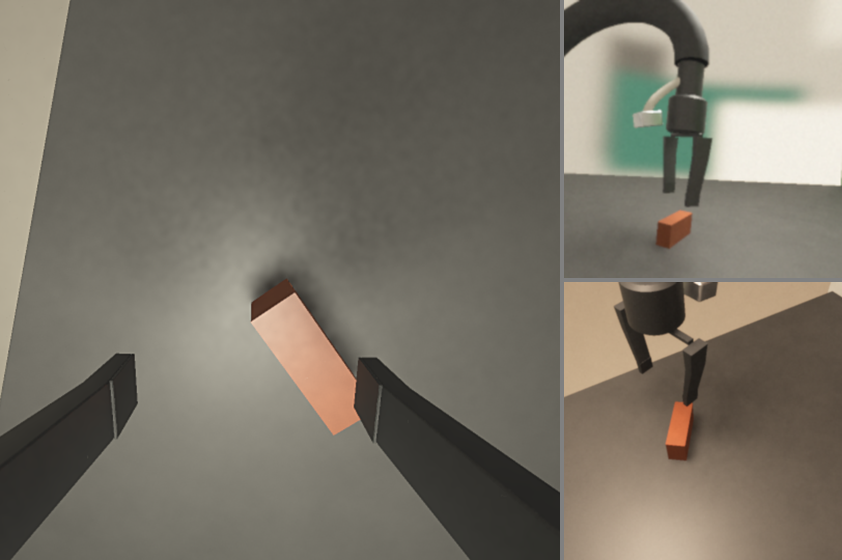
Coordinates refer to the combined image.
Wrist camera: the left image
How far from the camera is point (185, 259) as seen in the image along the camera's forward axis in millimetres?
201

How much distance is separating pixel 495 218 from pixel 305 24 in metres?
0.163

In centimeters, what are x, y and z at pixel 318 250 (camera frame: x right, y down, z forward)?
(2.4, -1.9, 20.8)

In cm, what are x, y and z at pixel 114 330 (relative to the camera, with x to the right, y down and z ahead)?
(-11.4, 3.5, 20.6)

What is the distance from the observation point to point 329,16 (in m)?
0.183

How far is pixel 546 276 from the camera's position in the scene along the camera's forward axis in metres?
0.224

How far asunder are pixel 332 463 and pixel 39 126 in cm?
124.8

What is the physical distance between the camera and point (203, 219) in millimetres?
198

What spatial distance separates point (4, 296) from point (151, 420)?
1206 mm

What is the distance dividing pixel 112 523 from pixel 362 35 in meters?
0.378

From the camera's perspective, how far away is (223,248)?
0.202 m

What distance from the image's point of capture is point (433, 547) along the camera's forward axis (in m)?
0.260

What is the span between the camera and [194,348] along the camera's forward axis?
214 millimetres

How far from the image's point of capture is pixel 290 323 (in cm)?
17.2

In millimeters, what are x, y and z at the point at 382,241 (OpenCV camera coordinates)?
(65, -25, 210)

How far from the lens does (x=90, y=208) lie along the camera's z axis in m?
0.190

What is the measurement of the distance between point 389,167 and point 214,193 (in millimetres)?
109

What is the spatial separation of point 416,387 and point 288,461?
106 mm
